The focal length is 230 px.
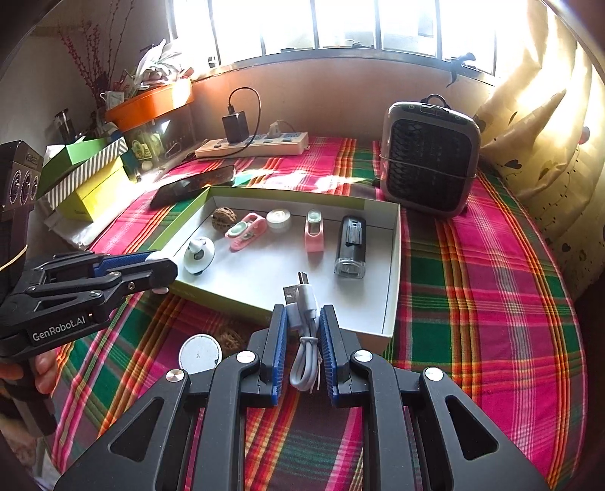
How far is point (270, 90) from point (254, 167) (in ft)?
0.859

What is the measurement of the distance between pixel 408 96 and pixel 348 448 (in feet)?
1.905

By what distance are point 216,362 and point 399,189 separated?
0.848 feet

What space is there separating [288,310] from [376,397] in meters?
0.070

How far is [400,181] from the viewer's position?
0.815 feet

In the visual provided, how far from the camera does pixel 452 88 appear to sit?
0.323 meters

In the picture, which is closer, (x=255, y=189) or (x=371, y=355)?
(x=371, y=355)

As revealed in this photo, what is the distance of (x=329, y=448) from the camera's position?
112mm

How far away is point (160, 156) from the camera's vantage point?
1.675ft

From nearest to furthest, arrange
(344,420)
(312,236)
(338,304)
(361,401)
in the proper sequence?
(361,401) < (344,420) < (338,304) < (312,236)

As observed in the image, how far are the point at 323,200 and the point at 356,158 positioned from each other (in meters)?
0.200

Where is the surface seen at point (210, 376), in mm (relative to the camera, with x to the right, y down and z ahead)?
(-33, 44, 71)

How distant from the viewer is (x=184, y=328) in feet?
0.607

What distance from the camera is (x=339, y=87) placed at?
42.6cm

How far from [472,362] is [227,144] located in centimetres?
54.8

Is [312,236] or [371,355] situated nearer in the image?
[371,355]

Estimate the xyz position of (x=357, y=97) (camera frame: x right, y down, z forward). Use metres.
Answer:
(0.128, -0.353, 0.430)

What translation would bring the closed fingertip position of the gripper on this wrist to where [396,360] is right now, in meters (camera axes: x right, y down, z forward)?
(0.071, 0.044, 0.022)

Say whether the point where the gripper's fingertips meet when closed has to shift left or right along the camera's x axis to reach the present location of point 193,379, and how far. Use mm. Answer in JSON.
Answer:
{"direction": "left", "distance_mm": 39}

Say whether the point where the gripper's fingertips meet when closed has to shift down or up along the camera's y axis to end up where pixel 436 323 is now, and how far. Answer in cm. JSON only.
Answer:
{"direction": "down", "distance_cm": 2.2}

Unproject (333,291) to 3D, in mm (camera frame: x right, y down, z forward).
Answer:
(29, 33, 199)

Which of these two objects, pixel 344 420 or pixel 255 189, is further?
pixel 255 189

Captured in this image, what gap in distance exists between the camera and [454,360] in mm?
140

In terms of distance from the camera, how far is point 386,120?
0.735 ft

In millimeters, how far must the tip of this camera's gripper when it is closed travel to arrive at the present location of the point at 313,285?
78

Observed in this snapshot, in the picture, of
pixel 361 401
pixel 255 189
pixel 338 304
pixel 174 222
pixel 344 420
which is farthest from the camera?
pixel 255 189

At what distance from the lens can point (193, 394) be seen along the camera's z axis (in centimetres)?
6.2
